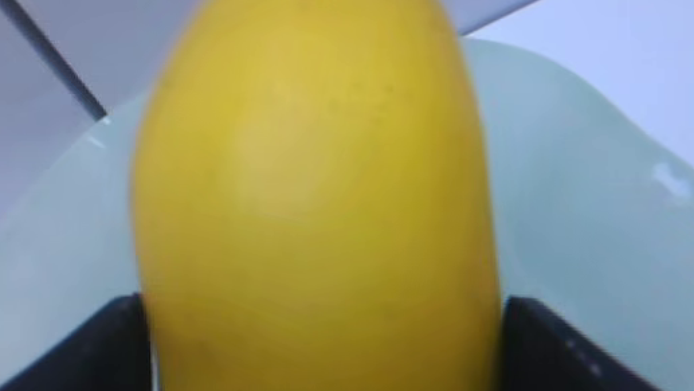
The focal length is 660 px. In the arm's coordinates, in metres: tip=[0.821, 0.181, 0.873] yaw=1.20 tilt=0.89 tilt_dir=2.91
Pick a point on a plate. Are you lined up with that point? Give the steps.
Plate: at (612, 231)
Spot straight below the gripper: (320, 341)
Error right in the picture ≈ 0.069 m
Error up in the picture ≈ 0.040 m
Picture right, in the arm's axes = (cos(yaw), sin(yaw)) = (cos(1.20), sin(1.20)) = (0.362, 0.932)
Picture up, in the arm's axes = (-sin(yaw), cos(yaw)) = (-0.932, 0.362)
Move = error right · picture right + error up · picture up = 0.069 · (0.362, 0.932) + 0.040 · (-0.932, 0.362) = (-0.012, 0.079) m
Goal = tip + move = (0.821, 0.181) + (-0.012, 0.079) = (0.809, 0.260) m
Distance to move = √((-0.012)² + 0.079²) = 0.080 m
Lined up (within 0.02 m)? 0.080 ≥ 0.02, so no
